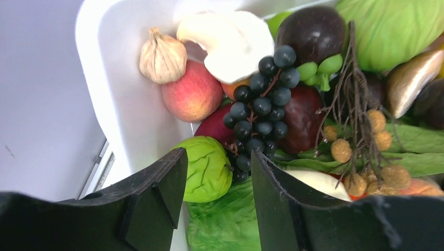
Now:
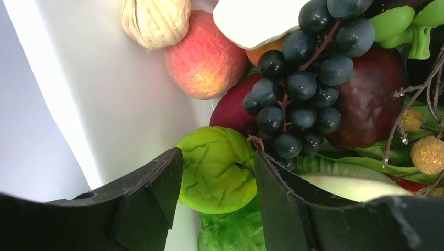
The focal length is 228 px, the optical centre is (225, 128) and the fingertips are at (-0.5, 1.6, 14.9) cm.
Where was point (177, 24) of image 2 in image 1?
[180, 67]
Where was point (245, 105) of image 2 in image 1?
[225, 121]
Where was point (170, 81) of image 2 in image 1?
[166, 108]
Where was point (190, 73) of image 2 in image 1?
[184, 101]
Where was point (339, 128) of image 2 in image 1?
[286, 135]
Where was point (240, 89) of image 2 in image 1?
[218, 113]
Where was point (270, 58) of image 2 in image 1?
[242, 89]
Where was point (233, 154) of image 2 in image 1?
[217, 156]
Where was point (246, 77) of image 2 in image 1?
[221, 106]
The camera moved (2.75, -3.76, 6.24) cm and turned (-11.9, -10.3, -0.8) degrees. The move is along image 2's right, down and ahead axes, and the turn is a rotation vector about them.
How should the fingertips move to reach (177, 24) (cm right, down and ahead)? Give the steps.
Same point in image 1: (180, 67)
Lens distortion: small
With the camera's turn undone = (180, 67) rotated by (11.9, 10.3, 0.8) degrees = (221, 14)
Disparity in x = 221 - 177 = 44 px
Pixels from centre = 221 - 225 = -4 px
Depth = (focal length × move right - pixels from centre × move ahead) / disparity = (228 × 2.75 - (-4) × 6.24) / 44 = (627 - (-24.96)) / 44 = 651.96 / 44 = 14.8 cm
Right of the camera = (x - centre x) × depth / focal length = (177 - 225) × 14.8 / 228 = -3.1 cm
Down from the camera = (y - centre y) × depth / focal length = (24 - 128) × 14.8 / 228 = -6.8 cm
Offset = (right, down, depth) - fingertips = (-3.1, -6.8, 14.8) - (-0.5, 1.6, 14.9) = (-2.6, -8.4, -0.1) cm
Would the fingertips close on that exact spot? no
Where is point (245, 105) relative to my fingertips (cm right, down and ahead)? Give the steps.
Same point in image 1: (225, 121)
Lens distortion: small
With the camera's turn undone = (225, 121) rotated by (11.9, 10.3, 0.8) degrees = (268, 72)
Disparity in y = 72 - 105 = -33 px
Pixels from centre = 72 - 128 = -56 px
Depth = (focal length × move down - pixels from centre × move ahead) / disparity = (228 × (-3.76) - (-56) × 6.24) / (-33) = (-857.28 - (-349.44)) / (-33) = -507.84 / (-33) = 15.4 cm
Right of the camera = (x - centre x) × depth / focal length = (245 - 225) × 15.4 / 228 = 1.4 cm
Down from the camera = (y - centre y) × depth / focal length = (105 - 128) × 15.4 / 228 = -1.6 cm
Offset = (right, down, depth) - fingertips = (1.4, -1.6, 15.4) - (-0.5, 1.6, 14.9) = (1.9, -3.2, 0.5) cm
Would the fingertips close on that exact spot? no
